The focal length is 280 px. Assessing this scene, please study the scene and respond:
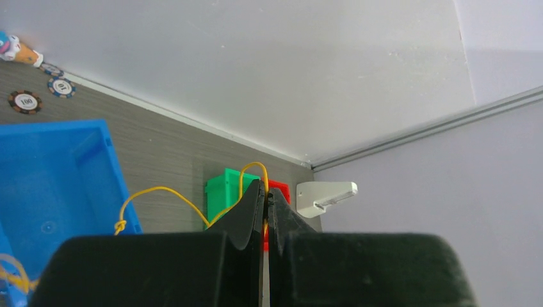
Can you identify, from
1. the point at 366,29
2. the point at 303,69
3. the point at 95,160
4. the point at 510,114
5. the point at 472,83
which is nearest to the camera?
the point at 95,160

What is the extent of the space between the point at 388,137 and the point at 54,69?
93.8 centimetres

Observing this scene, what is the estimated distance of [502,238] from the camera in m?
0.743

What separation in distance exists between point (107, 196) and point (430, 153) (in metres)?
0.913

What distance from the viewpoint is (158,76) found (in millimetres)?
555

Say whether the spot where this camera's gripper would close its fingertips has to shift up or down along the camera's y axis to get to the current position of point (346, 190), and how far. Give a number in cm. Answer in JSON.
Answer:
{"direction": "down", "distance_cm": 9.5}

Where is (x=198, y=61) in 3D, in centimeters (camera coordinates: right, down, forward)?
(-13.9, -17.8, 53.0)

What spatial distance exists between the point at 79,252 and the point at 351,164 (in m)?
1.085

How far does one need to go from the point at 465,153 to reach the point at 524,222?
0.750 feet

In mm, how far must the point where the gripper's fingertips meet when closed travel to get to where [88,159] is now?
407

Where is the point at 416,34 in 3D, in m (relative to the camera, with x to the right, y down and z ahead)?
(0.279, -0.231, 0.528)

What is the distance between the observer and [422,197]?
88.6 centimetres

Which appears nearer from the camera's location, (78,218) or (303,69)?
(78,218)

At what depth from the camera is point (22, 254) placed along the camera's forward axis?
1.237 feet

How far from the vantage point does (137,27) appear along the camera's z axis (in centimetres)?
44.2

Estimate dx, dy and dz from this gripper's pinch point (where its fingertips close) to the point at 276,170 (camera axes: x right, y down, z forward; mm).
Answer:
(19, 36, 769)

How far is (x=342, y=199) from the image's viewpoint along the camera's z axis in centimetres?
89.4

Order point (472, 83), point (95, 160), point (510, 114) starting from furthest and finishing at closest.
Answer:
1. point (510, 114)
2. point (472, 83)
3. point (95, 160)

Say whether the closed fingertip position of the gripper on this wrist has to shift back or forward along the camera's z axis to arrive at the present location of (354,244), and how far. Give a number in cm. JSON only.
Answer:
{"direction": "back", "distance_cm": 11.6}

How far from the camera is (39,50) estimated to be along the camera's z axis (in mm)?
459

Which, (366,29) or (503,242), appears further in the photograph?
(503,242)

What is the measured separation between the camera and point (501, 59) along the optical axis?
0.625 metres

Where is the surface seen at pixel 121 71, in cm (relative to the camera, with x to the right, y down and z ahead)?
(-28.9, -15.9, 53.1)

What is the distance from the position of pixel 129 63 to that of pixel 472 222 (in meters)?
0.964

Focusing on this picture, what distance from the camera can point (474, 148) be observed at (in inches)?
32.68

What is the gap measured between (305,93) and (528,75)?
22.76 inches

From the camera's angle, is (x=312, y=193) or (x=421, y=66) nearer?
(x=421, y=66)
